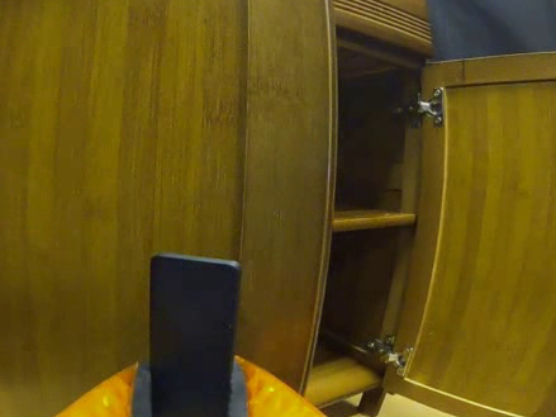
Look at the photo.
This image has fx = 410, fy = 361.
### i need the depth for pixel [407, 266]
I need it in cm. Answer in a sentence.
Pixel [407, 266] has a depth from the camera of 52.2 centimetres.

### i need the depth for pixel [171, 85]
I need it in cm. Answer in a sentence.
Pixel [171, 85] has a depth from the camera of 15.9 centimetres.

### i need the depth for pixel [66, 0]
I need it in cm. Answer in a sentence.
Pixel [66, 0] has a depth from the camera of 16.3 centimetres.

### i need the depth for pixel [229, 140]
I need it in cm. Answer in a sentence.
Pixel [229, 140] has a depth from the camera of 15.8 centimetres.

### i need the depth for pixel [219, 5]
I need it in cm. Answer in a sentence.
Pixel [219, 5] has a depth from the camera of 15.0 centimetres.

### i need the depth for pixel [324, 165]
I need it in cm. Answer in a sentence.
Pixel [324, 165] has a depth from the camera of 14.6 centimetres.

